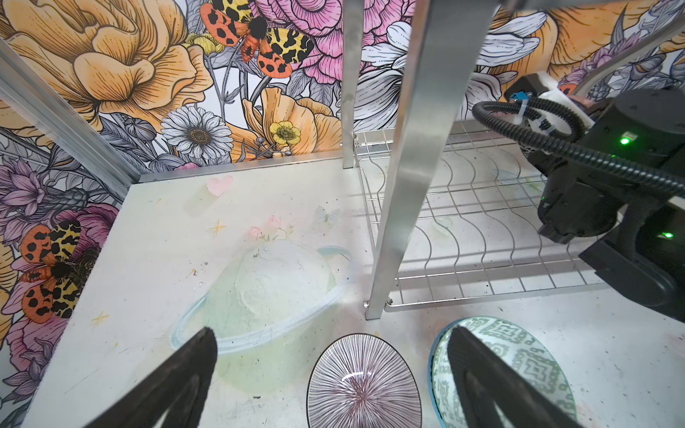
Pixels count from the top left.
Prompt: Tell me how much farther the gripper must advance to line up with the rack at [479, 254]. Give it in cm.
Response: 23.4 cm

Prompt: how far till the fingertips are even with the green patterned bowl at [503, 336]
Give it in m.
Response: 0.111 m

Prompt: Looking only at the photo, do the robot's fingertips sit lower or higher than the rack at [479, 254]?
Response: lower

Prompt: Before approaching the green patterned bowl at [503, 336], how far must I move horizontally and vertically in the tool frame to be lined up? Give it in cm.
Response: right by 18.8 cm / down by 14.9 cm

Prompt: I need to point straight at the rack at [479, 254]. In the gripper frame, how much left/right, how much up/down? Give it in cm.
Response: right by 22.7 cm / down by 13.9 cm

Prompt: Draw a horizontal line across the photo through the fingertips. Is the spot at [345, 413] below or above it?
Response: below

